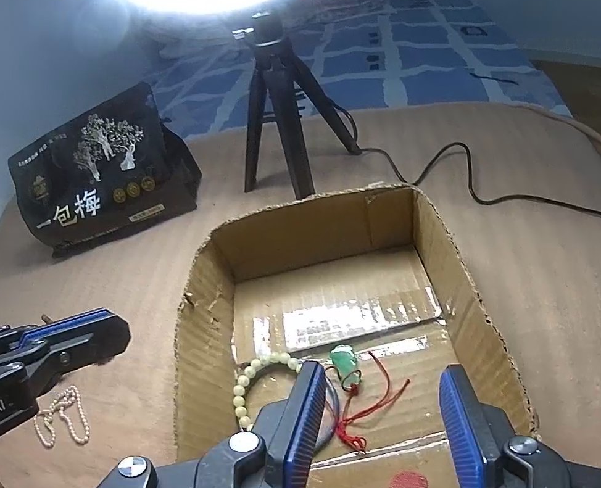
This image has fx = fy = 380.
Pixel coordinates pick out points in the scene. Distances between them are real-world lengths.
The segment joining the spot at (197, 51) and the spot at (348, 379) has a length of 1.059 meters.
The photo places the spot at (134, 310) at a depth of 0.341 meters.
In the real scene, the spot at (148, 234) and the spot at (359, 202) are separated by 0.263 meters, point to point.
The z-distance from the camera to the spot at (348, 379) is 0.235 meters.
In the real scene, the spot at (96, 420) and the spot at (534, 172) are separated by 0.484 meters, point to point.
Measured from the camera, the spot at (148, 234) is 0.419 meters away.
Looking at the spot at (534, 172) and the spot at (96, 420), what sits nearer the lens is the spot at (96, 420).
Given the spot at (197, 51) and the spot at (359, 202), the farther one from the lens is the spot at (197, 51).
